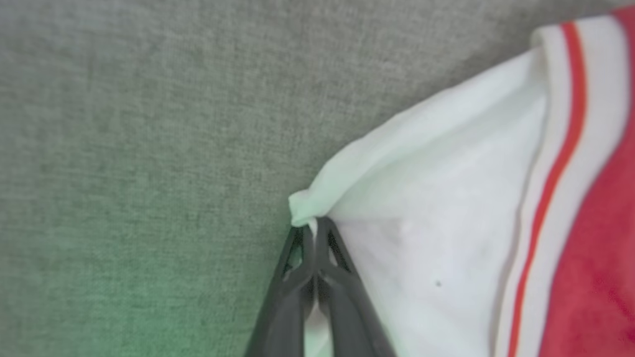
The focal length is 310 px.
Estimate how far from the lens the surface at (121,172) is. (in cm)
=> ~8.1 cm
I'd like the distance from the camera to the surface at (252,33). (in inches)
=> ~3.1 in
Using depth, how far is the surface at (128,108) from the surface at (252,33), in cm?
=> ~3.7 cm
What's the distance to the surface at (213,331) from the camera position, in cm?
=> ~9.4 cm
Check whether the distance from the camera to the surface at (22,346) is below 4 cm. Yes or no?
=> No
